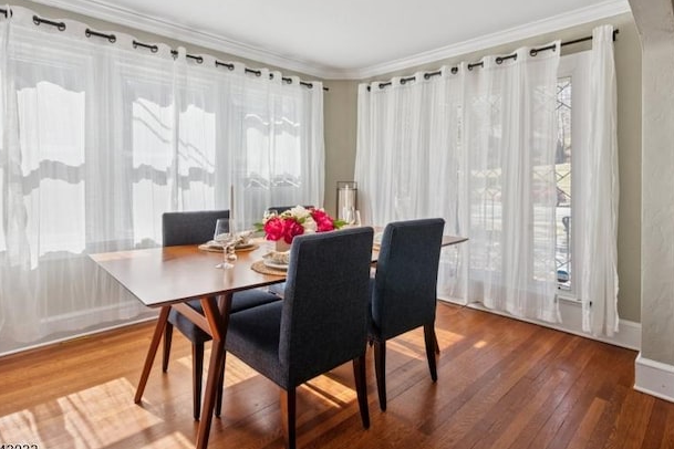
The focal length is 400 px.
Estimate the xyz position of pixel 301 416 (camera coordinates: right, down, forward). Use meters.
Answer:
(-0.18, 0.96, 2.02)

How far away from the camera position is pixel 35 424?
191 centimetres

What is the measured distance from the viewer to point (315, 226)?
2.12m

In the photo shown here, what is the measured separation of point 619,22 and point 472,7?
3.28 feet

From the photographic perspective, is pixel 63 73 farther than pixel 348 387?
Yes

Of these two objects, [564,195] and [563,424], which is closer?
[563,424]

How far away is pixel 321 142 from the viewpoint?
4.34 metres

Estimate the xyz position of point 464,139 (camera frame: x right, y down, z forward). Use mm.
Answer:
(1126, -750, 3577)

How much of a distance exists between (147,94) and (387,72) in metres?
2.38

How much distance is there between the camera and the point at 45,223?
2.71 meters

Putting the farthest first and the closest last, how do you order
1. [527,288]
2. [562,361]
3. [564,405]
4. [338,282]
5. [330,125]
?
1. [330,125]
2. [527,288]
3. [562,361]
4. [564,405]
5. [338,282]

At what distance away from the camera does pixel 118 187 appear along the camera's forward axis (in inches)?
119

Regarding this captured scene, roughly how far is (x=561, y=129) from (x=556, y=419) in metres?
2.11

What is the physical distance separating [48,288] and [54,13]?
1880 mm

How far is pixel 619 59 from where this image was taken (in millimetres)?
2795

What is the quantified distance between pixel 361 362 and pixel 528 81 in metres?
2.56

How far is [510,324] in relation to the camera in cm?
332

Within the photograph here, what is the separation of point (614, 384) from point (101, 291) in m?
3.47

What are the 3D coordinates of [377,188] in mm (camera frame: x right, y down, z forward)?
(433, -382, 4277)

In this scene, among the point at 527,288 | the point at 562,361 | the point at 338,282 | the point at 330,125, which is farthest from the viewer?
the point at 330,125

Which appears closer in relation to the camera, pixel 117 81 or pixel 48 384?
pixel 48 384

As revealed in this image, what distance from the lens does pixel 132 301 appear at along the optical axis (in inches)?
124

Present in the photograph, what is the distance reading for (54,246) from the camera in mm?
2763
